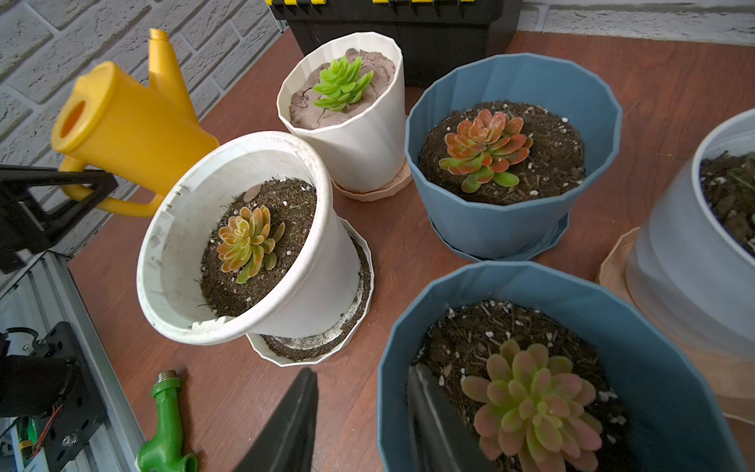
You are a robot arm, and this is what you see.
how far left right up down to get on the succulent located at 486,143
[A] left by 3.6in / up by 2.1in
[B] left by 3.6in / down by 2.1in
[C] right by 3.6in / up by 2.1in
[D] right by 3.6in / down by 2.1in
C
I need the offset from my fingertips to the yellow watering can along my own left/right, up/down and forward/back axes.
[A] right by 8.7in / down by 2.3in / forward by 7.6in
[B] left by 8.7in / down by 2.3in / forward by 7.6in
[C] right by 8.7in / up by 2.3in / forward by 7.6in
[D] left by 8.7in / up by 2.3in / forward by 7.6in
D
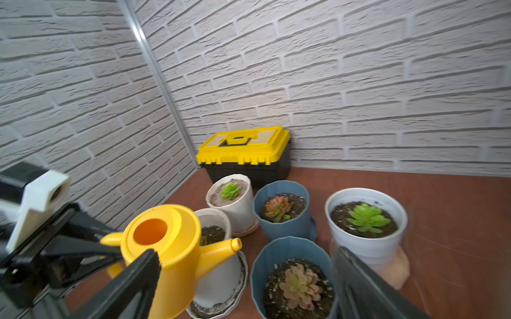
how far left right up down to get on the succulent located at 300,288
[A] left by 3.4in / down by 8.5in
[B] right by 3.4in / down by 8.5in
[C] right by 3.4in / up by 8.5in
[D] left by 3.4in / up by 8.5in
B
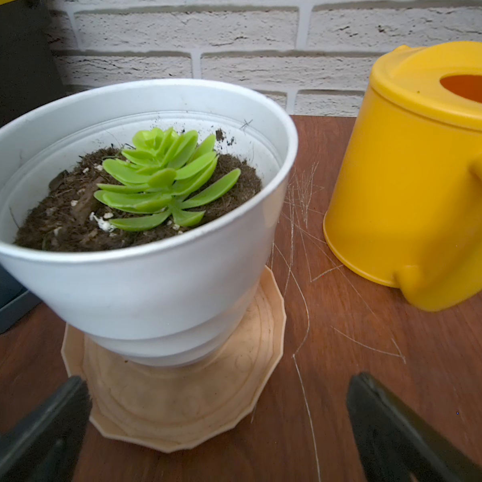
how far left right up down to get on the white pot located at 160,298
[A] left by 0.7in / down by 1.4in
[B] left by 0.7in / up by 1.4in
B
